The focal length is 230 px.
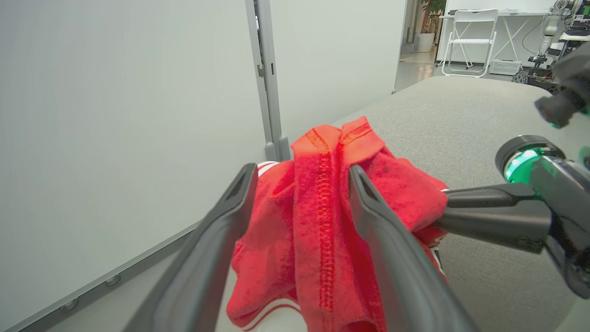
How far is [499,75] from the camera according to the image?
2.533 meters

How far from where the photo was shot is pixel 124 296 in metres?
0.522

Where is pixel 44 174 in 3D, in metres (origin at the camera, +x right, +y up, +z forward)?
(-0.481, -0.029, 0.410)

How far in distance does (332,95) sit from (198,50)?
0.561m

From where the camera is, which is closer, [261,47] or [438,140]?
[438,140]

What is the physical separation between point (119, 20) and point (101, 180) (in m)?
0.333

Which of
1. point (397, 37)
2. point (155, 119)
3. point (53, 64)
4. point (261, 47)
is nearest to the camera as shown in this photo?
point (53, 64)

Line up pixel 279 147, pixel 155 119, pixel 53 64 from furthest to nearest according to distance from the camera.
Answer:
pixel 279 147, pixel 155 119, pixel 53 64

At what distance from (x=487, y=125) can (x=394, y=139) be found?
0.222 metres

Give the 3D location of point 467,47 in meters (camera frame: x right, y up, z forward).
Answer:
(2.123, 1.393, 2.712)

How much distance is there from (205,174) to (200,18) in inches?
15.74

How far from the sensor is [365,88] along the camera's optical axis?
1102 mm

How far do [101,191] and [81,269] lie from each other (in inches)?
7.91

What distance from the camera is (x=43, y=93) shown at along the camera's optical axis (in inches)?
14.74

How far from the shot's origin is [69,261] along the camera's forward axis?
0.481 m

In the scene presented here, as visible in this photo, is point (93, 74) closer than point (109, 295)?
Yes

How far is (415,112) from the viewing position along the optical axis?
0.594 m

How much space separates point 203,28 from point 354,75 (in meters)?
0.686

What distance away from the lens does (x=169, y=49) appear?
49.8cm

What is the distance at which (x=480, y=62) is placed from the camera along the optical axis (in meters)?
2.692

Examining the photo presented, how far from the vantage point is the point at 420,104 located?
64.3 centimetres

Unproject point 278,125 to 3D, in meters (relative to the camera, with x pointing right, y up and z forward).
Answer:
(-0.057, 0.121, 0.794)
